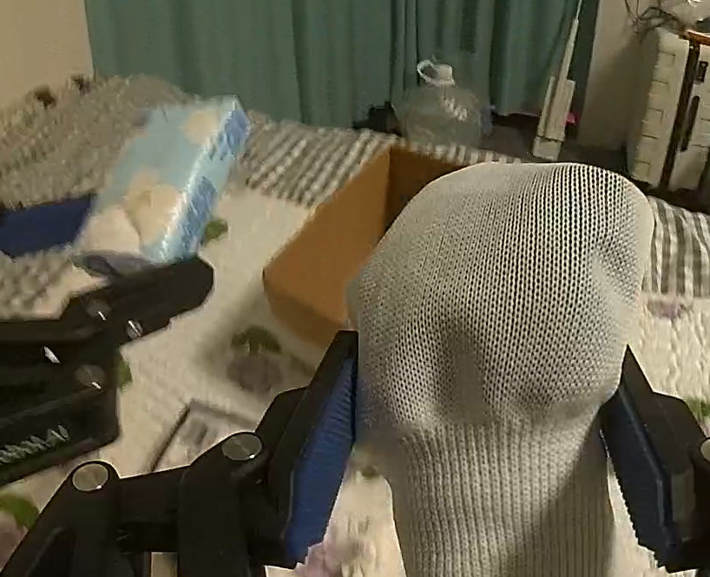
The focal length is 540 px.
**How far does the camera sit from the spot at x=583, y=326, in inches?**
4

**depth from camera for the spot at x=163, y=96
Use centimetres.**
89

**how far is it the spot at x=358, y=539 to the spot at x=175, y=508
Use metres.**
0.30

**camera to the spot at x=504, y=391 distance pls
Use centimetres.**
9

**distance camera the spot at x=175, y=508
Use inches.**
3

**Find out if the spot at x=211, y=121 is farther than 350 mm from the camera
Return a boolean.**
false

